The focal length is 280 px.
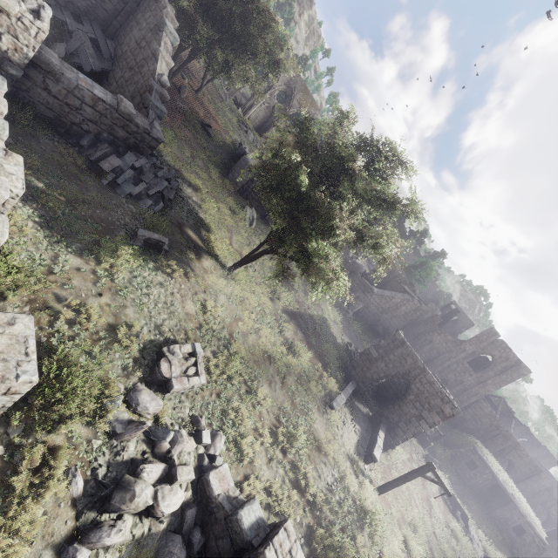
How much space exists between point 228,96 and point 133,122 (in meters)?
32.1

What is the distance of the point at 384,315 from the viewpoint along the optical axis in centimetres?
3566

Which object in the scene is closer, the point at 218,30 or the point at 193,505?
the point at 193,505

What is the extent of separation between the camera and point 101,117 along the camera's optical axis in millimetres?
10758

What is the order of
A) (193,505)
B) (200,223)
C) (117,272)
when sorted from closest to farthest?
1. (193,505)
2. (117,272)
3. (200,223)

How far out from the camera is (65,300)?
7355mm

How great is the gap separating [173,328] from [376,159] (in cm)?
1030

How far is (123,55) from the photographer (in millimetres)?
14359

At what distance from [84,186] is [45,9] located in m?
5.05

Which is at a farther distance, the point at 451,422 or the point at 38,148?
the point at 451,422

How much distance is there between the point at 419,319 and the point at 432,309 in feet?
6.71

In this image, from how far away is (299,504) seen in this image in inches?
393

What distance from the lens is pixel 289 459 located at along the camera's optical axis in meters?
10.9

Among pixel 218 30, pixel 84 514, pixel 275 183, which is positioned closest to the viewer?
pixel 84 514

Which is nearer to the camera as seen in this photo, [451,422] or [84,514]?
[84,514]

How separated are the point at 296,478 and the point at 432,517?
16.3 meters

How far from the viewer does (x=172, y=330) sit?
375 inches

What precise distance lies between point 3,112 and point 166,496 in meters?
10.5

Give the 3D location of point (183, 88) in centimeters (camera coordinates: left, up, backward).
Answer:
(791, 1578, -2311)

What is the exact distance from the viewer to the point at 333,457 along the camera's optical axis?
12539 millimetres

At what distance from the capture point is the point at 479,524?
23594 mm

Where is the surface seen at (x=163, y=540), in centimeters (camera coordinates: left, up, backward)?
(247, -558, -596)

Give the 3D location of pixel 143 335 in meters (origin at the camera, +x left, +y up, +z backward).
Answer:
(4.13, -1.71, -8.49)
